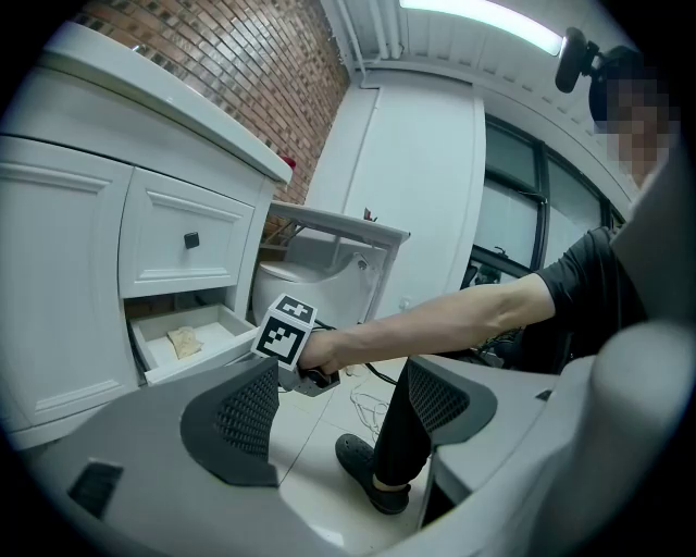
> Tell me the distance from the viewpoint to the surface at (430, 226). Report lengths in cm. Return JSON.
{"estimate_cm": 114.4}
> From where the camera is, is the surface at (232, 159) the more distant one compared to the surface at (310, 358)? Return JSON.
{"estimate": true}
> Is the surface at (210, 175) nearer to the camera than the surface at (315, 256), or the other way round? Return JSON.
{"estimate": "surface at (210, 175)"}
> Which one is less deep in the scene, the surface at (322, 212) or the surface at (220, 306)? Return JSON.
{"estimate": "surface at (220, 306)"}
